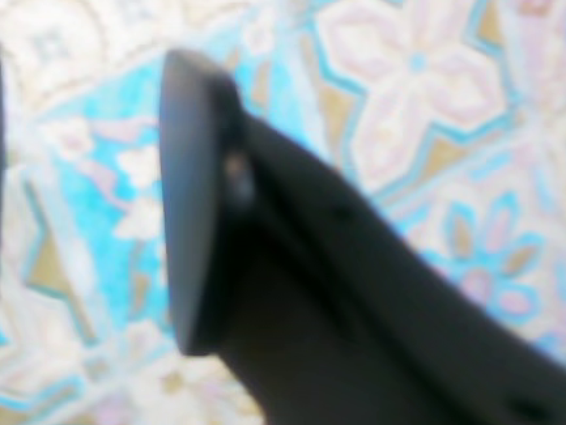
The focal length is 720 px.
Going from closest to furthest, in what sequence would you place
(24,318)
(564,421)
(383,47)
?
(564,421), (24,318), (383,47)

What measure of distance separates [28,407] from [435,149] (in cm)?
16.8

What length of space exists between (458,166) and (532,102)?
4.0 centimetres

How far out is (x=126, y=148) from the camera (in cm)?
21.8

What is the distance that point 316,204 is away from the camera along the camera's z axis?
87 mm

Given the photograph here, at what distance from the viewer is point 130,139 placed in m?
0.22

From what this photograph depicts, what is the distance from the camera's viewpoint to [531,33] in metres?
0.29

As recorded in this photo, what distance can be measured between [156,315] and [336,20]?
0.12 m

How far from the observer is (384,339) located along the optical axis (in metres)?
0.07

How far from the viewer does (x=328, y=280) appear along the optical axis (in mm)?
77

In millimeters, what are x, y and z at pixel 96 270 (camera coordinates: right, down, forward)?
(-58, 19, 221)

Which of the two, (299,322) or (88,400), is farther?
(88,400)

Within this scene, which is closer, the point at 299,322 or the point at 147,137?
the point at 299,322

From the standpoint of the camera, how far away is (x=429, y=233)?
0.29m

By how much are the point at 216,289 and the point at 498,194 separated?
0.738 feet

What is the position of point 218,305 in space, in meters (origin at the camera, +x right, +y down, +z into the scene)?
(-0.009, 0.012, 0.096)

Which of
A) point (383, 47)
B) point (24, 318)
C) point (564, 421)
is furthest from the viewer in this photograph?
point (383, 47)

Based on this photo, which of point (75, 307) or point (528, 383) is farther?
point (75, 307)

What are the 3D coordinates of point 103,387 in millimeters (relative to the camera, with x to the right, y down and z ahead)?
(-57, 57, 230)

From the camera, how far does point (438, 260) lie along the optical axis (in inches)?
11.51

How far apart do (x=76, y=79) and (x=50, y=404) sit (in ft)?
0.34

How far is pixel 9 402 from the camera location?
21.4 centimetres

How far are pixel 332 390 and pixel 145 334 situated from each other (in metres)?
0.17
